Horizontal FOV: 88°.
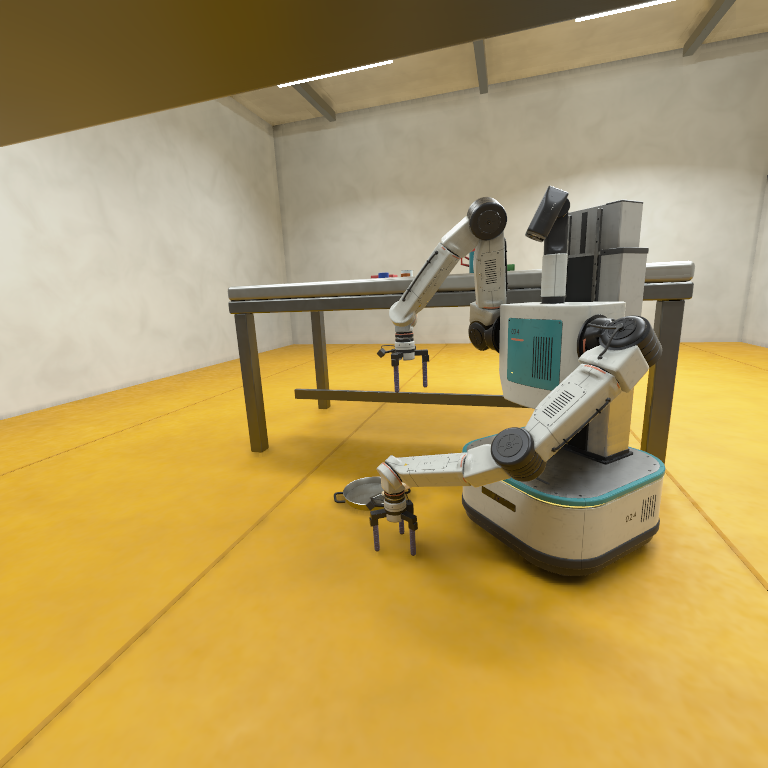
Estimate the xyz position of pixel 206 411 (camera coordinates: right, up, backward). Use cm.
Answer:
(-130.2, -20.2, -288.9)

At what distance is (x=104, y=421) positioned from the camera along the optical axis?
2.75m

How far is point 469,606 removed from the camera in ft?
3.29

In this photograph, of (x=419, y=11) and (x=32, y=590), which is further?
(x=32, y=590)

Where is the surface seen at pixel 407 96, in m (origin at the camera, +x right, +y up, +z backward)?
(0.321, 3.927, -5.380)

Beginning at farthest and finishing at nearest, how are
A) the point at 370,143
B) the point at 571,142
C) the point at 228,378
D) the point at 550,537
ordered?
1. the point at 370,143
2. the point at 571,142
3. the point at 228,378
4. the point at 550,537

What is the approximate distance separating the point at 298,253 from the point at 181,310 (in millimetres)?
2528

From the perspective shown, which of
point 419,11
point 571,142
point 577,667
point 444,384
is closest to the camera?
point 419,11

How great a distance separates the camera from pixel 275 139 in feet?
20.16

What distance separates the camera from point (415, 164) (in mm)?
5640

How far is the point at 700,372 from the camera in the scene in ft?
11.28

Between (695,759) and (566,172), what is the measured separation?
591.0cm

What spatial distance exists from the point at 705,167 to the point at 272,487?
6.09 meters

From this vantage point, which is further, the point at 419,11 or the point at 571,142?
the point at 571,142

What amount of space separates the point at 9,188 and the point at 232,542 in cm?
340.7

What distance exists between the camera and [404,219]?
19.205 feet

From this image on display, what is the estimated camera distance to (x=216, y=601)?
41.54 inches

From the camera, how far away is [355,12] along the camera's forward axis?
16.8 cm

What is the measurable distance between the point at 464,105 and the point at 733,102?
3.07 meters

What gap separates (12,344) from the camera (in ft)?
9.70

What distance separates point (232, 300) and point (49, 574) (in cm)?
123.8

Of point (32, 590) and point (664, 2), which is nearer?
point (32, 590)

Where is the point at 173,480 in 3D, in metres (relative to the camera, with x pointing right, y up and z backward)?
(-0.955, -0.438, -1.787)
